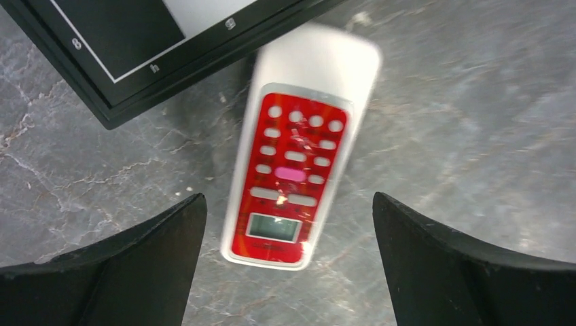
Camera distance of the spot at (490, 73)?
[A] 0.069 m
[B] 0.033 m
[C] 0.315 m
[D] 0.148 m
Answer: D
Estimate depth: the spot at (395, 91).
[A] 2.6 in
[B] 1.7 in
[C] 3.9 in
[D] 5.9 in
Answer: D
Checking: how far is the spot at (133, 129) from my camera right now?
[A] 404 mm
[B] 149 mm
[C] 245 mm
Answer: B
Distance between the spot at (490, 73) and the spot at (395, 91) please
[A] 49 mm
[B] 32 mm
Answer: A
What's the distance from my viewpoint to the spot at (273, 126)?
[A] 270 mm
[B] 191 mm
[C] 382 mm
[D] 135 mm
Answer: D
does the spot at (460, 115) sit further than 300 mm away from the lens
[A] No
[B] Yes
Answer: A
